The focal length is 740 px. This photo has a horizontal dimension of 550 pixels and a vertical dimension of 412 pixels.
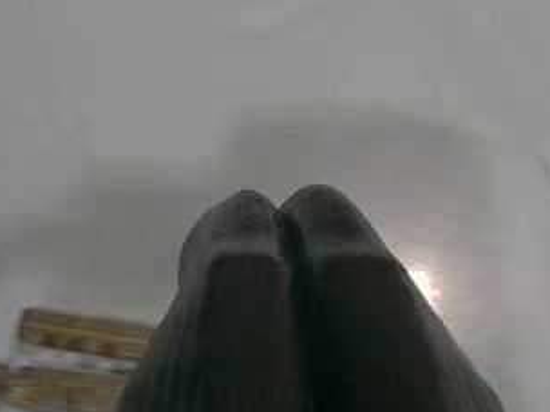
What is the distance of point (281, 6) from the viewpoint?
0.176 meters

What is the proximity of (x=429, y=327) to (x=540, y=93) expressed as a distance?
0.106 meters

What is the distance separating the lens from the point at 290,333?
0.217ft

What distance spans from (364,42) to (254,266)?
114mm

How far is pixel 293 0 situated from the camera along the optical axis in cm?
17.7

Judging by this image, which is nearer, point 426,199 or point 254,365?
point 254,365

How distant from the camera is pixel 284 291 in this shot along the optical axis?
6.8 centimetres

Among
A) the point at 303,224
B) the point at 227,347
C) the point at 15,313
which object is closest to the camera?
the point at 227,347

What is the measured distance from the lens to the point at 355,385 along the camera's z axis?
0.064 meters

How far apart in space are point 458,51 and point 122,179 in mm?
80

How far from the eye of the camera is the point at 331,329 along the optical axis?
2.69 inches

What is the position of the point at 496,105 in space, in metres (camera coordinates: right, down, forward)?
(0.047, -0.021, 0.159)

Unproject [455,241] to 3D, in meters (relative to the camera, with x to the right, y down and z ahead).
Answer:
(0.034, 0.007, 0.144)

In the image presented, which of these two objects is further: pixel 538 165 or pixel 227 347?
pixel 538 165

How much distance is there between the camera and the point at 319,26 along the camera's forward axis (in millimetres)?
172

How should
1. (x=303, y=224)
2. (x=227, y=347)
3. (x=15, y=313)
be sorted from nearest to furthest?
1. (x=227, y=347)
2. (x=303, y=224)
3. (x=15, y=313)

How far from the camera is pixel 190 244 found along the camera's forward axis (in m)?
0.091

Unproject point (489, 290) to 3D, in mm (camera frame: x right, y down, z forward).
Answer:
(39, 15, 139)

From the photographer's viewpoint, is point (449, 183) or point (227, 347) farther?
point (449, 183)

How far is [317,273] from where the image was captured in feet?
0.241

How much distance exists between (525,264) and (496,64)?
0.159ft

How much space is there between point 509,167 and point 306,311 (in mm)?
93
